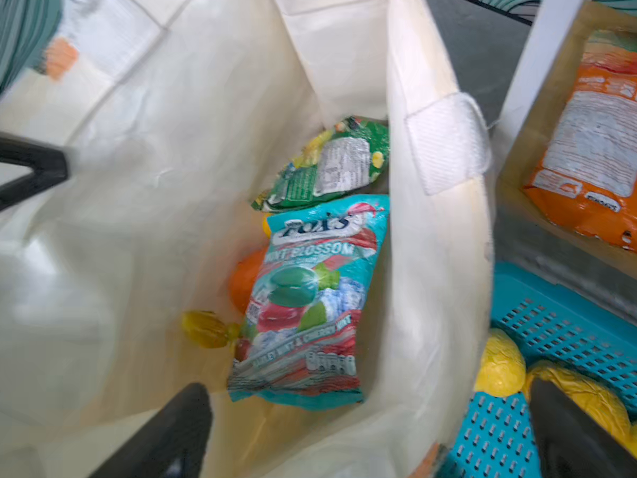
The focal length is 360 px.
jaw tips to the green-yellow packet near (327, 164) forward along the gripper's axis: 24.0 cm
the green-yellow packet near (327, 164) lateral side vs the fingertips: left
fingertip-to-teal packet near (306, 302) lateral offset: 4.3 cm left
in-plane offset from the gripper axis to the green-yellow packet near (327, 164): 3.1 cm left, 3.4 cm down
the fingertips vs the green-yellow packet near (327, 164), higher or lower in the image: lower
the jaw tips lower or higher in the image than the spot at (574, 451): higher
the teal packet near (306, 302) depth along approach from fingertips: 14.9 cm
